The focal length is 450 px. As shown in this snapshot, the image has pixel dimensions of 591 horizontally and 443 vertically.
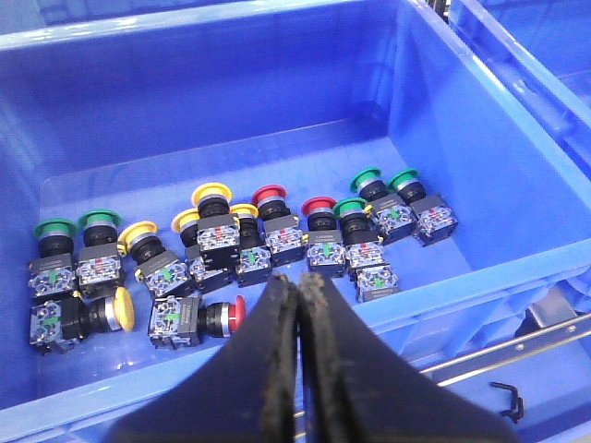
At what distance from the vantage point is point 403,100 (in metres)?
0.503

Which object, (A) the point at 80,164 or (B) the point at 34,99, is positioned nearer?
(B) the point at 34,99

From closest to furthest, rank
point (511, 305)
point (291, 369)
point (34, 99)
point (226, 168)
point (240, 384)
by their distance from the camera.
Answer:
point (240, 384) → point (291, 369) → point (511, 305) → point (34, 99) → point (226, 168)

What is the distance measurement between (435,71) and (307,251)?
0.687 ft

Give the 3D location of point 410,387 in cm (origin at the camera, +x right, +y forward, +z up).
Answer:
(1.6, 6.4, -2.6)

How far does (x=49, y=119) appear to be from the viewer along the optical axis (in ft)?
1.434

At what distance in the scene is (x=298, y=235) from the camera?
436 mm

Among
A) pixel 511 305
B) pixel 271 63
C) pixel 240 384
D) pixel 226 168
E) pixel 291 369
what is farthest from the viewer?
pixel 226 168

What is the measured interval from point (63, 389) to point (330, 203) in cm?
28.0

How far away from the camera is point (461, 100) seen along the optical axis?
404 mm

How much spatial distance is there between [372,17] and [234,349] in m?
0.449

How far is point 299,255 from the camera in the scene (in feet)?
1.444

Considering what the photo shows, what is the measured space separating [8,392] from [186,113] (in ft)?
0.961

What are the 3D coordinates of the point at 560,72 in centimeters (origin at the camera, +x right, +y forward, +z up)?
(35.3, 61.3, 17.4)

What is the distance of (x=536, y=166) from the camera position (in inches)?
13.25

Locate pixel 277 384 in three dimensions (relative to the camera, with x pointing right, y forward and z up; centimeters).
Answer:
(-0.3, 6.6, -2.6)

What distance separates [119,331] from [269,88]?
28.3 cm

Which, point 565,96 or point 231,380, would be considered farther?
point 565,96

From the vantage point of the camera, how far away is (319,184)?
50.8 centimetres

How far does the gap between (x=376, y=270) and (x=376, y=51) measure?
0.244m

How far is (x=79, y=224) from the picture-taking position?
433 millimetres

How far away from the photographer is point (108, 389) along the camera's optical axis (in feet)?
0.718

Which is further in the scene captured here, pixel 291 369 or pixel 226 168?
pixel 226 168
